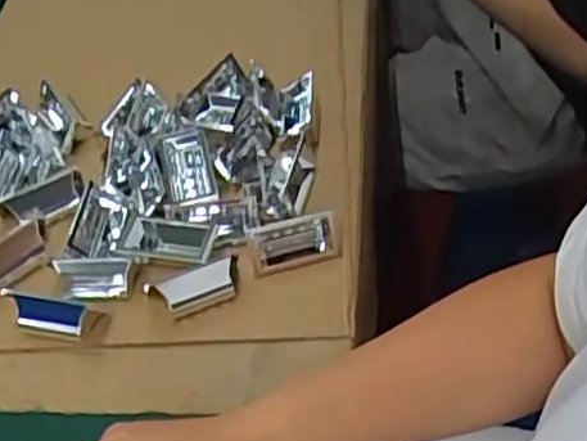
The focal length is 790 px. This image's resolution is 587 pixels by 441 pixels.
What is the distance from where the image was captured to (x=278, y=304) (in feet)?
1.802

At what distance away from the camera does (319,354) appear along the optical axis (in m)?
0.526

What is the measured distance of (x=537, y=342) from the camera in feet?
1.557

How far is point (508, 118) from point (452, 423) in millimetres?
543

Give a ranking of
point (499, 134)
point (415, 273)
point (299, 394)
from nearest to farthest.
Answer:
point (299, 394)
point (499, 134)
point (415, 273)

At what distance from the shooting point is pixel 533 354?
475 millimetres

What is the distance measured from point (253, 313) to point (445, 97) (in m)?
0.497

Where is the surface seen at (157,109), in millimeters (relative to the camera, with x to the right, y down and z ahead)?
(-115, -94, 683)

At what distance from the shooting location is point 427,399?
0.468 metres

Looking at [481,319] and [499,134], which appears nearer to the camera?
[481,319]

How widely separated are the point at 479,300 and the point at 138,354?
227 mm

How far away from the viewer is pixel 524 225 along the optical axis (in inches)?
47.75

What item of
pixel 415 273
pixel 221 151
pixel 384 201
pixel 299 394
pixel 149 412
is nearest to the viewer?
pixel 299 394

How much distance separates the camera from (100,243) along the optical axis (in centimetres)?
63.6

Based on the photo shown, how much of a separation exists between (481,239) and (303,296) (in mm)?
709

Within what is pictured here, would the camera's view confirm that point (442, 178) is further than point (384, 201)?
No

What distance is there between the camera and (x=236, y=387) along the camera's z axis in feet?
1.706

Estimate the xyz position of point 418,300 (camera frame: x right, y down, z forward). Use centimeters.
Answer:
(19.4, 12.4, 122.6)

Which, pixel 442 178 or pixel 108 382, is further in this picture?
pixel 442 178

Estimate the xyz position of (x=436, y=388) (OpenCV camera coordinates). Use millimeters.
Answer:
(85, 100, 468)

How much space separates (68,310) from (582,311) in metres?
0.322

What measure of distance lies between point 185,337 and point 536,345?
228 millimetres

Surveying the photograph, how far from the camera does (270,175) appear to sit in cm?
62.3
